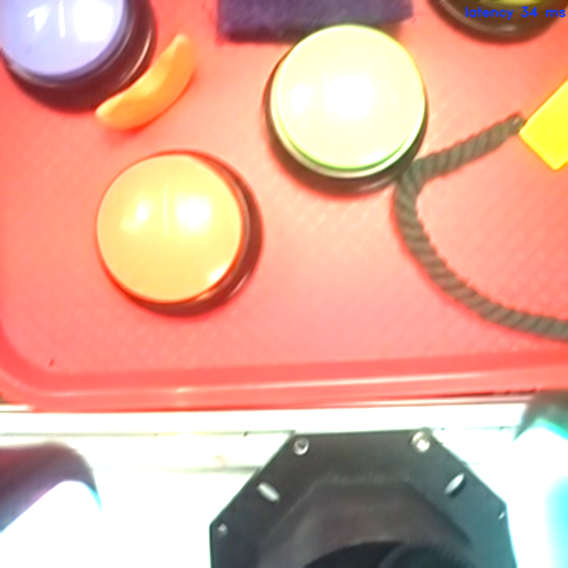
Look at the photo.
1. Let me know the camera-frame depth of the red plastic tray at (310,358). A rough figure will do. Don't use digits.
Twelve inches.
